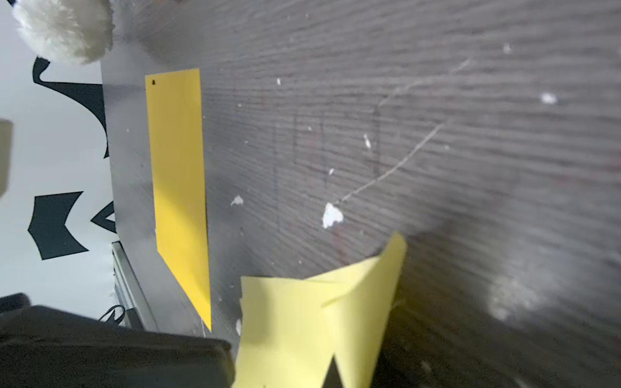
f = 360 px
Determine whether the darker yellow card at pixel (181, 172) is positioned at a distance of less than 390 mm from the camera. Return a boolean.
true
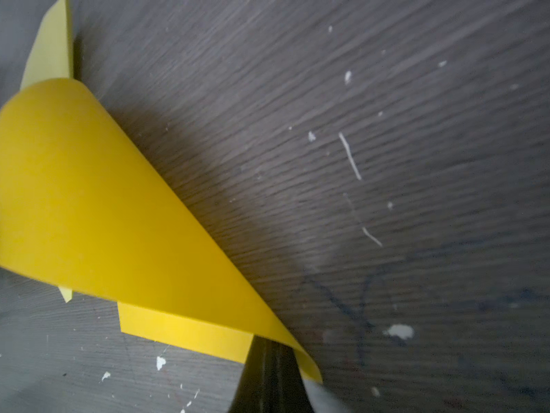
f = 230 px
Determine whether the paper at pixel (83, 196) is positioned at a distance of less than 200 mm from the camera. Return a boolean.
true
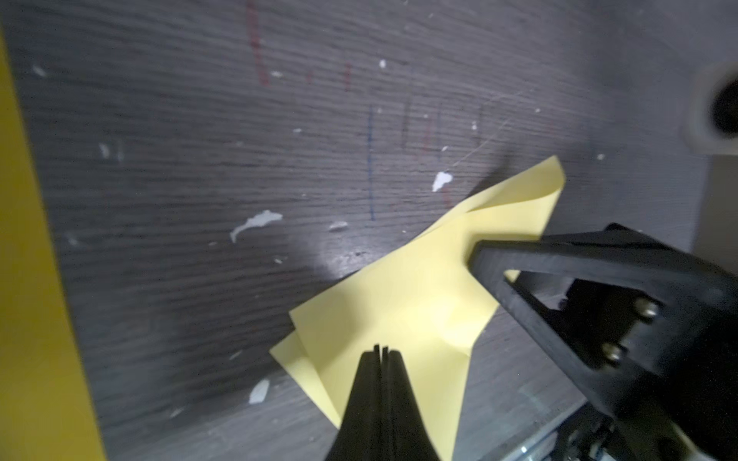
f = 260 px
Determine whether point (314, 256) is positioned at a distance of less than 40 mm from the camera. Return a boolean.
false
